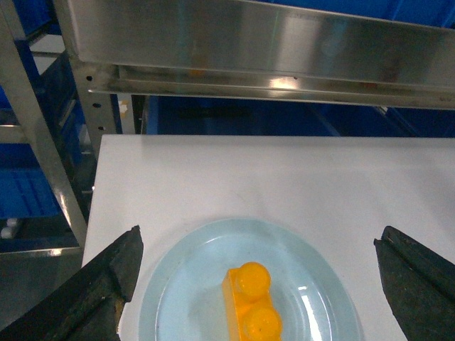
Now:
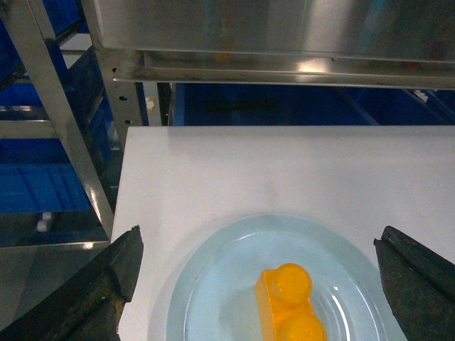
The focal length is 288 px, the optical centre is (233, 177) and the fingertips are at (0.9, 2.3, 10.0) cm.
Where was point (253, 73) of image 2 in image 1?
[225, 88]
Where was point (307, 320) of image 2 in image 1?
[265, 311]
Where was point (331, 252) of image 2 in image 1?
[291, 252]
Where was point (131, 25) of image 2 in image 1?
[107, 42]
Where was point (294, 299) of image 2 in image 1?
[255, 293]
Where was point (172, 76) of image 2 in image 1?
[147, 89]
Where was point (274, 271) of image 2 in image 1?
[238, 269]
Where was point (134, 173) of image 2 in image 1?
[107, 180]
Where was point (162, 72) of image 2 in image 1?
[137, 85]
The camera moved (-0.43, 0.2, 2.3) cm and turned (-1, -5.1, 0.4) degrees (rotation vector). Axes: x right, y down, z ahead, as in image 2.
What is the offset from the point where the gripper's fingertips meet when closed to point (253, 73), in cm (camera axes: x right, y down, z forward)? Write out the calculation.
Match in image 1: (225, 88)
Lens distortion: small
With the camera's turn undone = (225, 88) rotated by (1, 5.1, -0.4) degrees = (250, 82)
Shift in y = 82 - 73 = 9 px, too small to triangulate
Depth ≈ 30.0 cm
Right of the camera = (x - centre x) · depth / focal length = (253 - 233) · 30.0 / 288 = 2.1 cm
Down from the camera = (y - centre y) · depth / focal length = (73 - 177) · 30.0 / 288 = -10.8 cm
Offset = (right, down, depth) - fingertips = (2.1, -10.8, 30.0) - (0.9, 2.3, 10.0) = (1.2, -13.1, 20.0) cm
Would closing now pinch that exact spot? no
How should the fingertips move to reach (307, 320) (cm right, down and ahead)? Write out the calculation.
Match in image 1: (265, 311)
Lens distortion: small
With the camera's turn undone = (265, 311) rotated by (1, 5.1, -0.4) degrees = (292, 306)
Shift in x = 292 - 307 = -15 px
Pixels from centre = 292 - 233 = 59 px
Depth = (focal length · move right - pixels from centre · move ahead) / shift = (288 · (-0.43) - 59 · 2.3) / (-15) = (-123.84 - 135.7) / (-15) = -259.54 / (-15) = 17.3 cm
Right of the camera = (x - centre x) · depth / focal length = (307 - 233) · 17.3 / 288 = 4.4 cm
Down from the camera = (y - centre y) · depth / focal length = (320 - 177) · 17.3 / 288 = 8.6 cm
Offset = (right, down, depth) - fingertips = (4.4, 8.6, 17.3) - (0.9, 2.3, 10.0) = (3.5, 6.3, 7.3) cm
Would closing now pinch that exact spot? no
